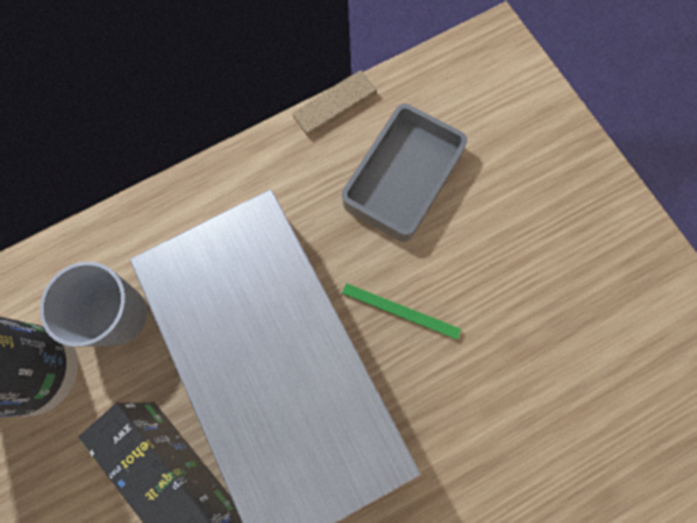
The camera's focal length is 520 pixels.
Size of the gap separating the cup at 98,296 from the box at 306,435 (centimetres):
1.0
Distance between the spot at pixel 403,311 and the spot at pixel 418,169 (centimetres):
11.2
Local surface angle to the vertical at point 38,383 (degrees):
0
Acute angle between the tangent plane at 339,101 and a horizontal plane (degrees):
1
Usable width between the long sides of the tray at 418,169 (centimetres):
5.4
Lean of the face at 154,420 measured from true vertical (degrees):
0
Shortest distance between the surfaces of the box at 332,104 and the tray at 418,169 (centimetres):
2.7
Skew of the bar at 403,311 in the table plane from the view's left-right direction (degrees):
23
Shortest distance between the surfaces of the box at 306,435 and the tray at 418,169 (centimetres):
4.4
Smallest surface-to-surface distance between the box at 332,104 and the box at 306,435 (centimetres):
6.7
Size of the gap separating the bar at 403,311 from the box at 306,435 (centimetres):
1.2
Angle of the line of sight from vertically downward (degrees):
15
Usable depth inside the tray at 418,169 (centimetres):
1.5
